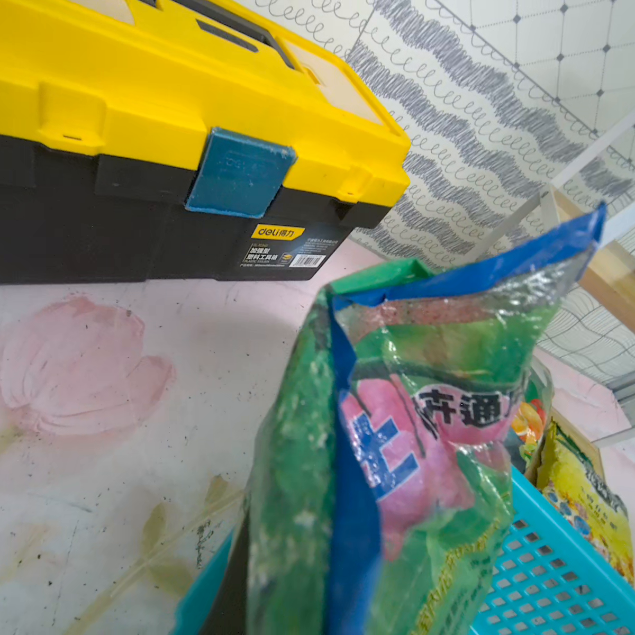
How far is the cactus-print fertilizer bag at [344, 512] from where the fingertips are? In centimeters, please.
3.4 cm
